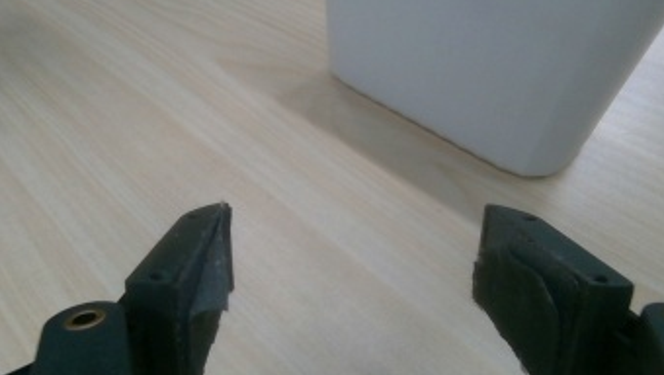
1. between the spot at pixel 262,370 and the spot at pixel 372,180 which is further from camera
the spot at pixel 372,180
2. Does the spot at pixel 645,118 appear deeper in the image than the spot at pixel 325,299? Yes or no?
yes
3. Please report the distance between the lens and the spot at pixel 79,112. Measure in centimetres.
roughly 24.4 cm
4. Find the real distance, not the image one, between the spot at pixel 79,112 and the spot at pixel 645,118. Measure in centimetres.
roughly 31.7 cm
